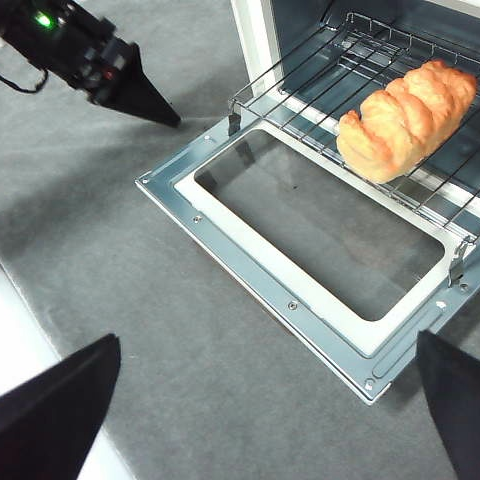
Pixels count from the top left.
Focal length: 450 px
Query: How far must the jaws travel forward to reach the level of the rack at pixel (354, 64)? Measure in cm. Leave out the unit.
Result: 43.0
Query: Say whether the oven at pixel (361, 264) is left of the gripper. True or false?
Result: false
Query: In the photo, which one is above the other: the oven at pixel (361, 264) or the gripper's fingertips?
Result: the oven at pixel (361, 264)
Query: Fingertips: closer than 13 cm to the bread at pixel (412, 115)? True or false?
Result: false
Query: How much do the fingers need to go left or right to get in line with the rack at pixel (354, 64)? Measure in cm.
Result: 9.5 to the right
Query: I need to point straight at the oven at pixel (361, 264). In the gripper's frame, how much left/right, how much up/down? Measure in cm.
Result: 8.1 to the right, 9.1 down
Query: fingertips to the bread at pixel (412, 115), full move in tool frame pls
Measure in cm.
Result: 9.8 to the right, 3.9 up, 21.2 forward
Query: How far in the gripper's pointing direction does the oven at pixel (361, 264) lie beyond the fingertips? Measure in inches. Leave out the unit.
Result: 10.0
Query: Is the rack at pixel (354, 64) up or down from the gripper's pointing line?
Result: up
